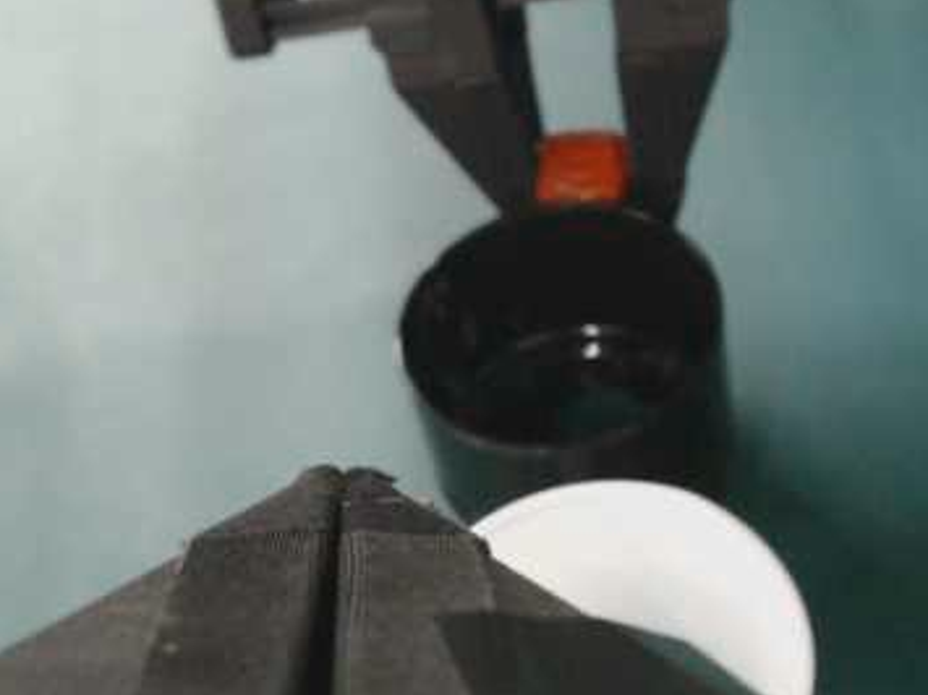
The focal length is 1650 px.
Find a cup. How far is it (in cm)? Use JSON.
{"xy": [680, 594], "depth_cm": 33.1}
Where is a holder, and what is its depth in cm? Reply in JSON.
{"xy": [563, 359], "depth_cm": 40.4}
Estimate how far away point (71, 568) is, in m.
0.427
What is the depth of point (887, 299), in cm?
42.9
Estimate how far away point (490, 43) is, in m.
0.341
